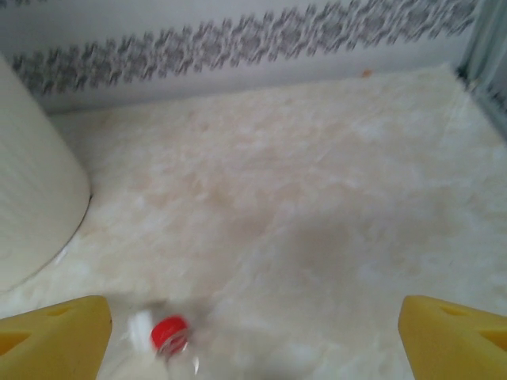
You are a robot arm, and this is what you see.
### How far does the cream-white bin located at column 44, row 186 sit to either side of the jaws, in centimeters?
left: 21.8

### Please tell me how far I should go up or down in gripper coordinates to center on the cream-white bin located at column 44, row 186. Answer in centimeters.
down: 6.1

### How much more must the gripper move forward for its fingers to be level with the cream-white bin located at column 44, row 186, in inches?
8.9

